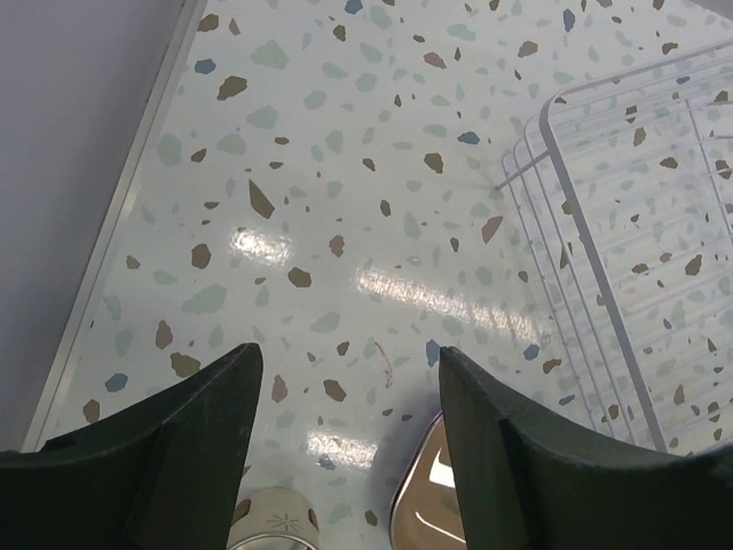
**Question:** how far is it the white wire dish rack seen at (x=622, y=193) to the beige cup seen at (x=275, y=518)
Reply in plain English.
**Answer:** They're about 393mm apart.

